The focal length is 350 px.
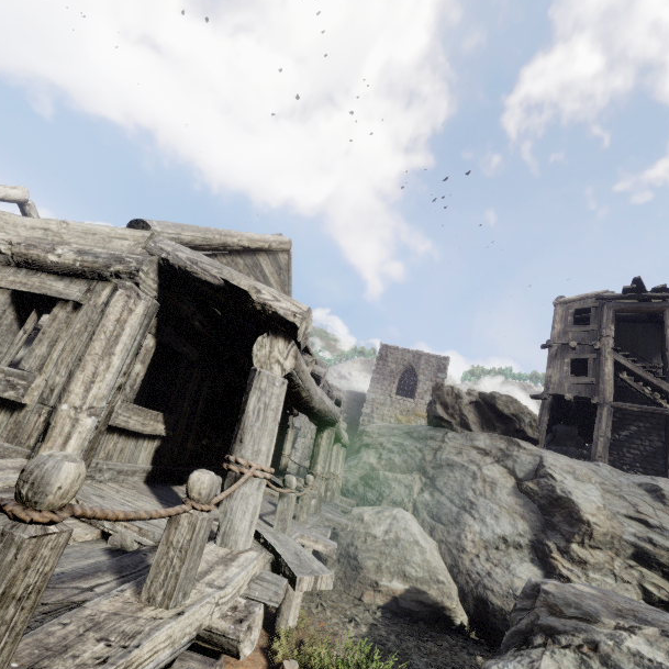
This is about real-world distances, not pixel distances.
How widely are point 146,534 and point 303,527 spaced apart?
10.2 ft

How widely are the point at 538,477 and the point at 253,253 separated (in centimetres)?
1053

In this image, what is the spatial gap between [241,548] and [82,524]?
1487 millimetres

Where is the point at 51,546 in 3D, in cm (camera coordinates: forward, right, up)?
(126, -99, -74)

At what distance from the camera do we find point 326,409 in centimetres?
672

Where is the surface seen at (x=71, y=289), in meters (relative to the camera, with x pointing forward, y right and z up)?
(4.34, -3.22, 0.56)

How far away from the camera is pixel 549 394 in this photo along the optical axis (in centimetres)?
1682

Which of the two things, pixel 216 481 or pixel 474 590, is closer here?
pixel 216 481

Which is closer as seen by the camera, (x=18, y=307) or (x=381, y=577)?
(x=18, y=307)

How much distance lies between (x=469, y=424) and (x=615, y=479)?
4.66 m

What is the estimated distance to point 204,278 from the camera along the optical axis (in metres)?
4.37

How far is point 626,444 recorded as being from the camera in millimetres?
16022

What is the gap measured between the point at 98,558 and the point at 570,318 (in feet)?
68.5

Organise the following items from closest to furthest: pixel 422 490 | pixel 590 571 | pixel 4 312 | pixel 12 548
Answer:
pixel 12 548
pixel 4 312
pixel 590 571
pixel 422 490

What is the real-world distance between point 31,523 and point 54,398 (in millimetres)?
3379

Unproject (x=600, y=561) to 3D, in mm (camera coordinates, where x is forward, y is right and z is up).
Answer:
(8804, 6644, -5676)

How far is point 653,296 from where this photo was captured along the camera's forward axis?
1602cm

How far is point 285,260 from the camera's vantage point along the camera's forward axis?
9695 mm

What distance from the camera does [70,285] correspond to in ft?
14.4

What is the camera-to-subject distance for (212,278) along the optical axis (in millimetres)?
4345

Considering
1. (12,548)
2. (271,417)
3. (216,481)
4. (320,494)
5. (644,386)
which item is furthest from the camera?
(644,386)

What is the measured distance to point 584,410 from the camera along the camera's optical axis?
1742 cm

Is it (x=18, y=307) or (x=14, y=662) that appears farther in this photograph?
(x=18, y=307)
